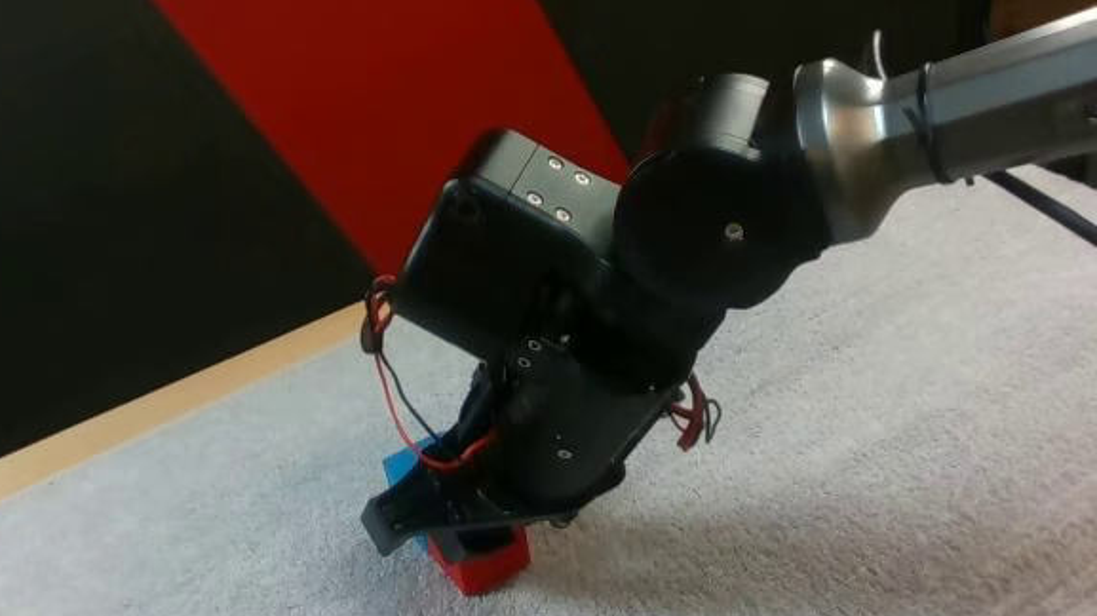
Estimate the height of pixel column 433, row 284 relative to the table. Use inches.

About 8.7 inches

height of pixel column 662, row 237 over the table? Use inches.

About 9.7 inches

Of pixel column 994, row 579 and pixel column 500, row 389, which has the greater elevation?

Pixel column 500, row 389

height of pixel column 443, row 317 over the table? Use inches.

About 8.1 inches

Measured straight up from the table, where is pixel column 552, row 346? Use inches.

About 7.7 inches

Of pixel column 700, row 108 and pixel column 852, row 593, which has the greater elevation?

Pixel column 700, row 108

